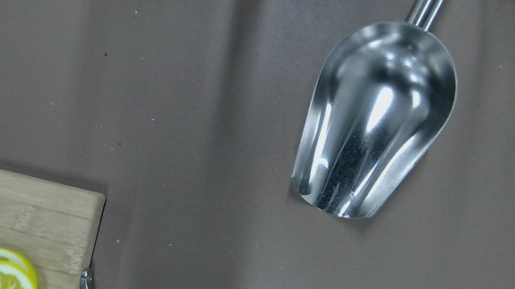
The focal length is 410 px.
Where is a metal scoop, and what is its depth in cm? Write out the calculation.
Position in the image: (385, 93)
Edges: (325, 63), (451, 108)
Apparent span = √((451 - 325)² + (108 - 63)²) = 134 px
True span ≈ 9.5 cm
Distance = focal length × true span / apparent span = 410 × 9.5 / 134 = 29.1 cm
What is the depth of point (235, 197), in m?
0.331
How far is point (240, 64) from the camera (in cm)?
33.5
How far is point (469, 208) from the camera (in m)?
0.325
